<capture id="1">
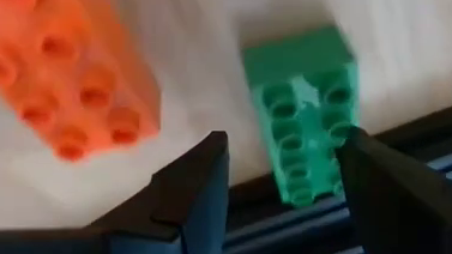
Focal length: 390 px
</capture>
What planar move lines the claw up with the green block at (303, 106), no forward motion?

right 0.006 m / up 0.009 m

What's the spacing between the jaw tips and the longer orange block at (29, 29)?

0.069 m

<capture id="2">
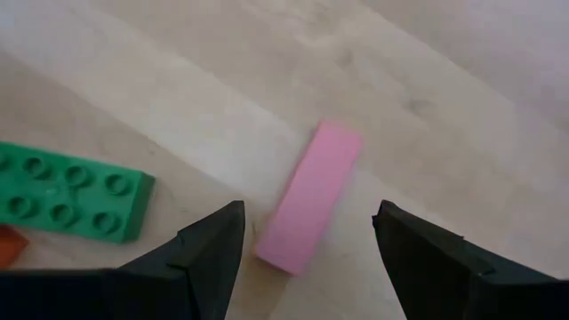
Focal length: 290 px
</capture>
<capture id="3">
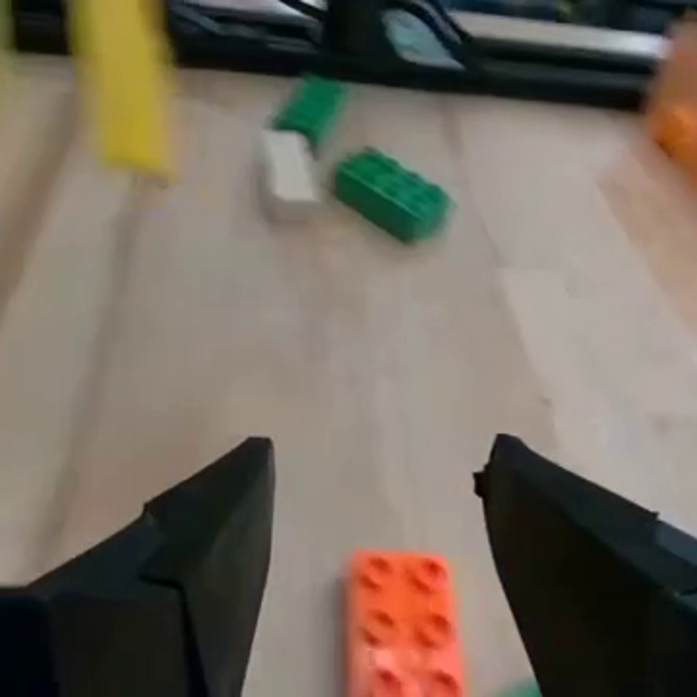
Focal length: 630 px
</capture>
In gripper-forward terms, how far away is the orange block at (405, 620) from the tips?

0.046 m

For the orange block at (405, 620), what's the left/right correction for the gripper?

right 0.013 m

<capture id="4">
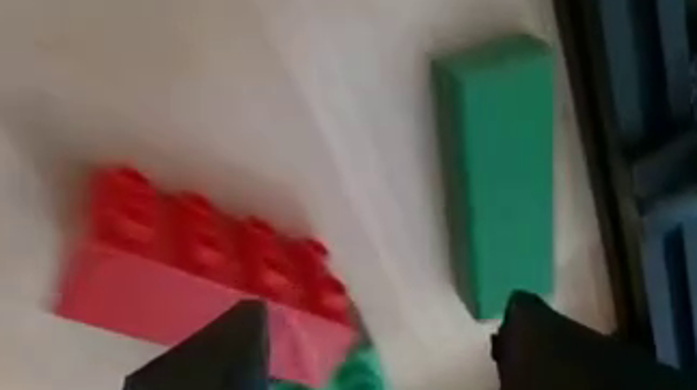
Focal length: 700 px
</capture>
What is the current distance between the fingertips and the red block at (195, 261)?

0.047 m

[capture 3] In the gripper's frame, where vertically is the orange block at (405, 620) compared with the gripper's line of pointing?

down 0.081 m

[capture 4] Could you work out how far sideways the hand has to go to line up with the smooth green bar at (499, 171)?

right 0.033 m

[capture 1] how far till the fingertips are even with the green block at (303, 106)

0.007 m

